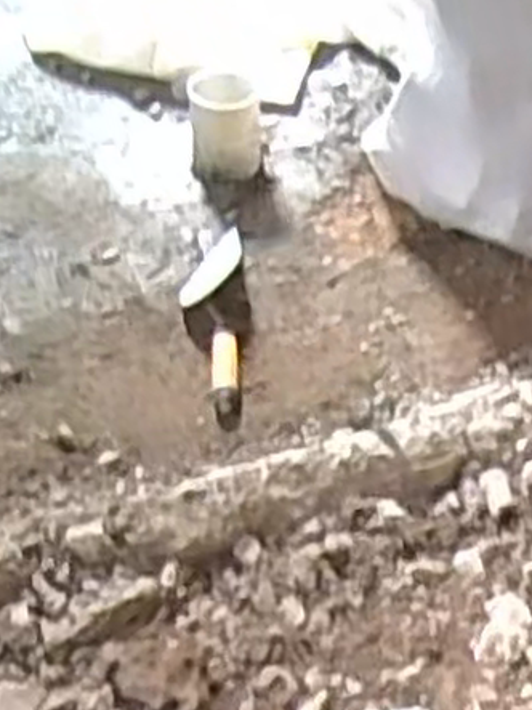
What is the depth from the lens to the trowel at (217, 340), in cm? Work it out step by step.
Edges: (219, 235), (230, 431)
Actual size across the view ≈ 21.7 cm
Size in pixels = sqrt((230 - 219)^2 + (431 - 235)^2) = 196 px
Focal length ≈ 1170 px
Distance from the camera = focal length * actual size / size in pixels = 1170 * 21.7 / 196 = 129.5 cm
